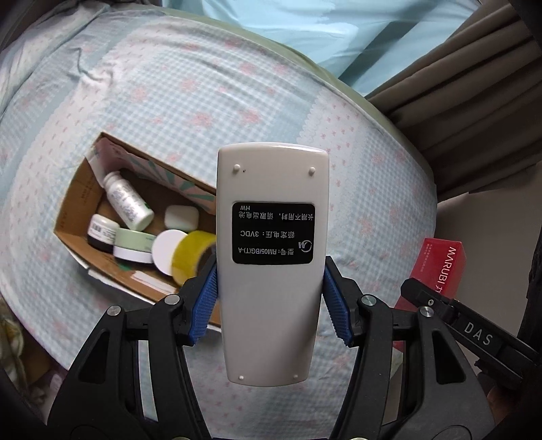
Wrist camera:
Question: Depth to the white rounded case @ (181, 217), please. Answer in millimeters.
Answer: ~334 mm

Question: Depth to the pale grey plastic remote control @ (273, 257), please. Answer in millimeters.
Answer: ~98 mm

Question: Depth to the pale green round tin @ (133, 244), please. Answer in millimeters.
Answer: ~252 mm

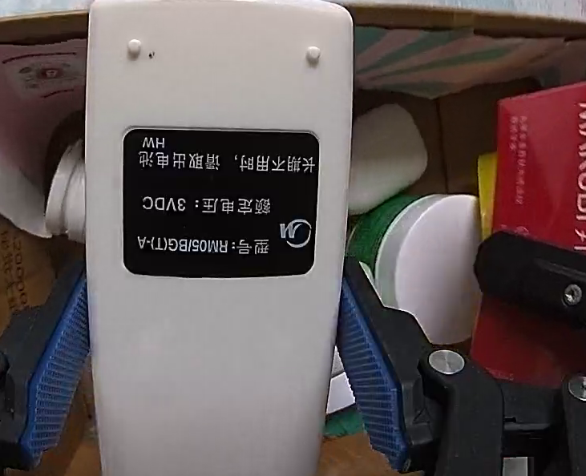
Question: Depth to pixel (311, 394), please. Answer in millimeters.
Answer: ~108 mm

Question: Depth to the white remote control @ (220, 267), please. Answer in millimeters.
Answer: ~97 mm

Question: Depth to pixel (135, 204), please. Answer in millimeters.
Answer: ~92 mm

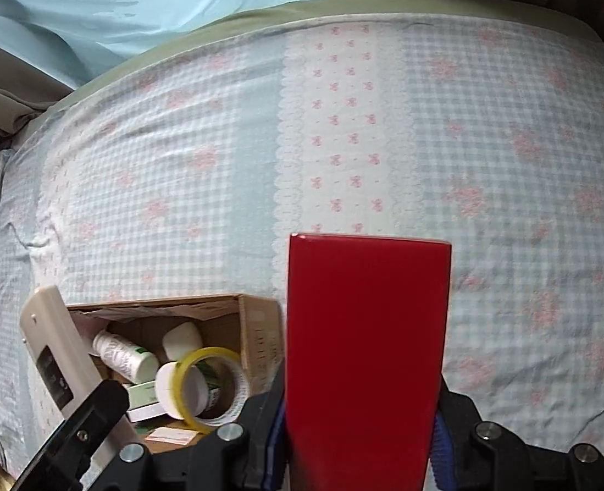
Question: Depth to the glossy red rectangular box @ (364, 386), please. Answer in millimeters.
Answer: ~79 mm

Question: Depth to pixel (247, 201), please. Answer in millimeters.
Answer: ~442 mm

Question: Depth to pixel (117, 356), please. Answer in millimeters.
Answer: ~365 mm

